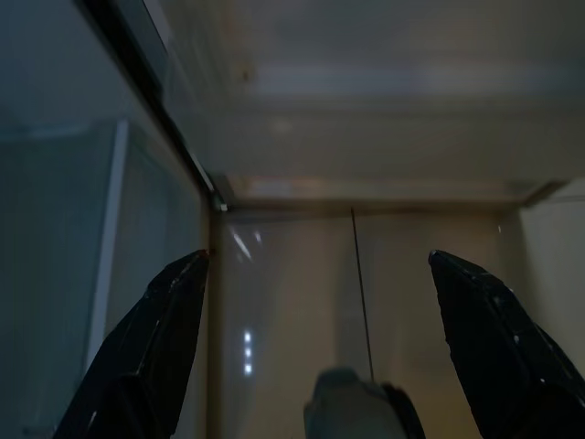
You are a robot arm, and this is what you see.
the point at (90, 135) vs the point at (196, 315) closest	point at (196, 315)
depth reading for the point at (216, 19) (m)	0.30
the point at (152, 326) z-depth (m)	0.07
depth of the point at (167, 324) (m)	0.08
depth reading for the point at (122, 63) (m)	0.33
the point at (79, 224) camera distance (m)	0.34
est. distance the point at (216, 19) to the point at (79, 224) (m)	0.22
